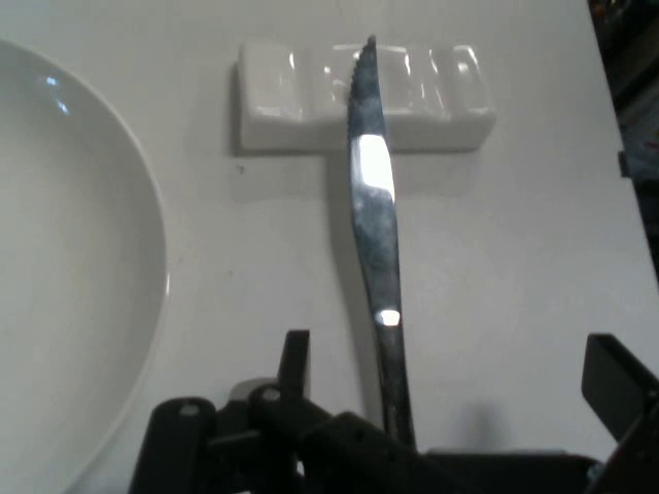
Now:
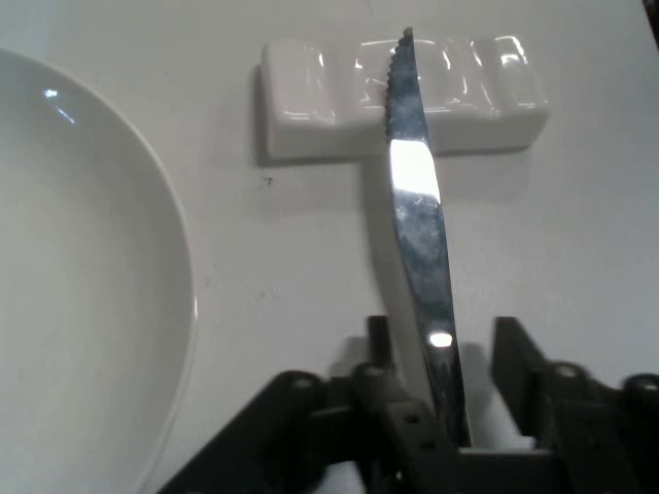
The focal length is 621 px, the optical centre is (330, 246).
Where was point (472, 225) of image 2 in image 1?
[423, 217]
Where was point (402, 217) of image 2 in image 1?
[358, 207]
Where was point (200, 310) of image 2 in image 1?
[173, 283]
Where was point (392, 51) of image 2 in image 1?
[356, 57]
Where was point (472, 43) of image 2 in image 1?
[430, 52]
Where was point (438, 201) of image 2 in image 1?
[391, 194]
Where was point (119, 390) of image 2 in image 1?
[98, 350]
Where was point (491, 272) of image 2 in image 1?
[438, 259]
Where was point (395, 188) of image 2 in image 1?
[354, 181]
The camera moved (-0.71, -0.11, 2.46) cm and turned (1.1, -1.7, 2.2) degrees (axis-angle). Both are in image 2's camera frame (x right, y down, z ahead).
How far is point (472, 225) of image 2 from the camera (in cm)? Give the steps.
Same point in image 1: (423, 217)
Lens distortion: small
Corrected for the turn = (423, 217) rotated by (-1.1, 1.7, -2.2) degrees = (441, 225)
Disparity in x = 441 - 472 = -31 px
Pixels from centre = 441 - 330 = 111 px
Depth = (focal length * move right - pixels from centre * move ahead) / disparity = (621 * (-0.71) - 111 * 2.46) / (-31) = (-440.91 - 273.06) / (-31) = -713.97 / (-31) = 23.0 cm
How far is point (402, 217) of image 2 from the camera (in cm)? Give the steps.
Same point in image 1: (358, 207)
Lens distortion: small
Corrected for the turn = (358, 207) rotated by (-1.1, 1.7, -2.2) degrees = (375, 217)
Disparity in x = 375 - 402 = -27 px
Pixels from centre = 375 - 330 = 45 px
Depth = (focal length * move right - pixels from centre * move ahead) / disparity = (621 * (-0.71) - 45 * 2.46) / (-27) = (-440.91 - 110.7) / (-27) = -551.61 / (-27) = 20.4 cm
